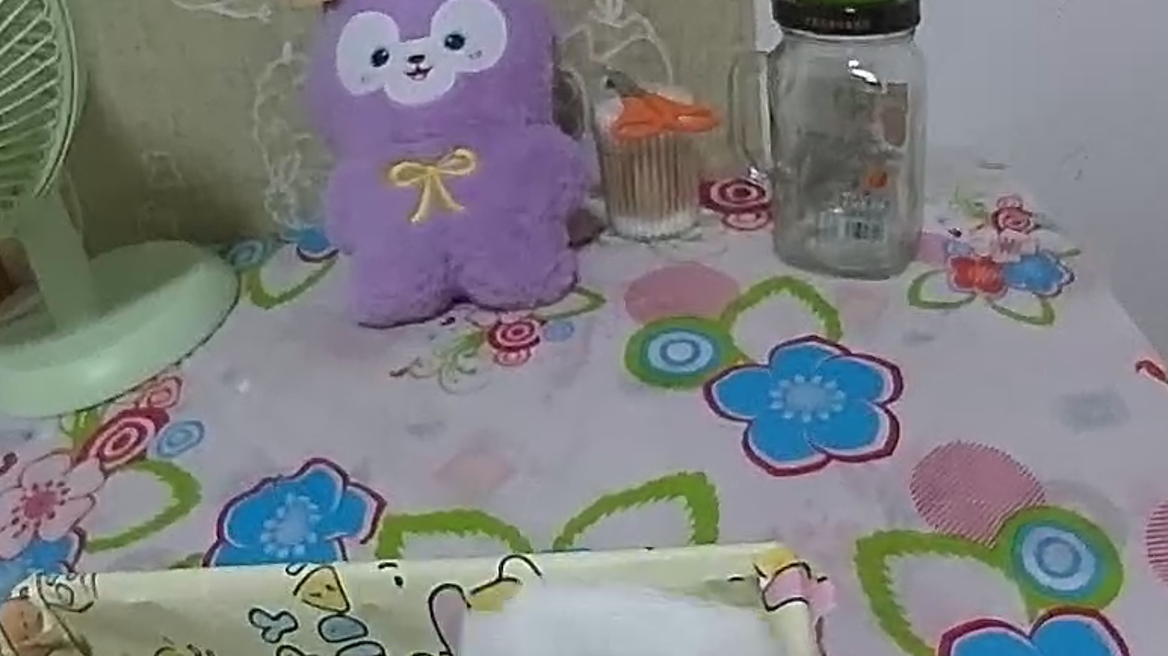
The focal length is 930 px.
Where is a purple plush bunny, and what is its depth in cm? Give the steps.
Pixel: (455, 182)
Opposite edges: (320, 133), (550, 103)
Apparent span = √((550 - 320)² + (133 - 103)²) = 232 px
Actual span ≈ 12.4 cm
Depth = focal length × actual span / apparent span = 930 × 12.4 / 232 = 49.7 cm
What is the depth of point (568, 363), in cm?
43.9
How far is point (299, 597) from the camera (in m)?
0.211
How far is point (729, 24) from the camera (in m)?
0.521
